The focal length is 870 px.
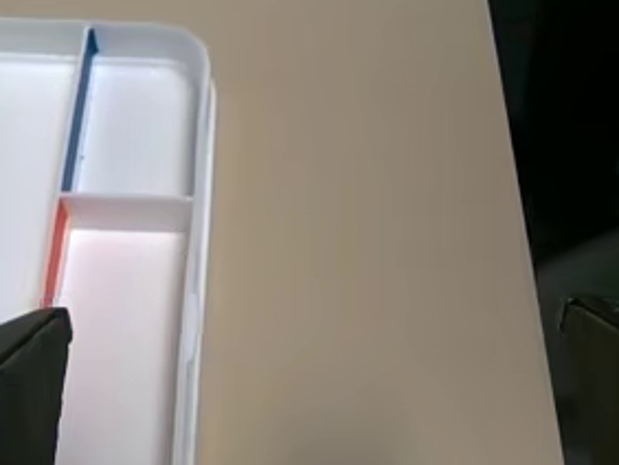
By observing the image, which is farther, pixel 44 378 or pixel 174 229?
pixel 174 229

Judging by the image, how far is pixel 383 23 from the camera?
30.0 cm

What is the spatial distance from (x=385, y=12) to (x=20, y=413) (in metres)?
0.231

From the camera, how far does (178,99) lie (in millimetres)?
263

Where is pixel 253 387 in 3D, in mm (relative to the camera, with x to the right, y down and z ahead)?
(-14, 39, 219)

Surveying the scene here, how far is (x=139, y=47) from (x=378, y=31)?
0.265 feet

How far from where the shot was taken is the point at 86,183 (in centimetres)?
24.3

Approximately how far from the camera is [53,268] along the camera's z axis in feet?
0.732

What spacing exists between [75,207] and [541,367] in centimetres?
13.2

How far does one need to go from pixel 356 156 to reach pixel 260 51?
50mm

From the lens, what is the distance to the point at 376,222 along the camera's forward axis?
25.3 cm

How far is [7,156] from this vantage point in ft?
0.792

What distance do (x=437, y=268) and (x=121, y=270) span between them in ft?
0.287

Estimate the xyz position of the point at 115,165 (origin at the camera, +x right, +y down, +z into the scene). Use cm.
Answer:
(-5.5, -1.9, 24.7)

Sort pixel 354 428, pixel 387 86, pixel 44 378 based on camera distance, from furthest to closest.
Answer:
pixel 387 86 > pixel 354 428 > pixel 44 378

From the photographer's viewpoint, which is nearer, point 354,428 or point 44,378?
point 44,378

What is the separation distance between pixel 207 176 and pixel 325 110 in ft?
0.165

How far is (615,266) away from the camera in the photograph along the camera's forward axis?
1.408ft

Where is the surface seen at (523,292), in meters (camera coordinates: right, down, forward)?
(0.059, 0.017, 0.246)

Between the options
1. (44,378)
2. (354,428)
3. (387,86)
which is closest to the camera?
(44,378)

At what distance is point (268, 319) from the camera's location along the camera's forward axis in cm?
23.0

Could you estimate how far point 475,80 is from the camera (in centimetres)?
29.1

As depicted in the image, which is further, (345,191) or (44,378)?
(345,191)
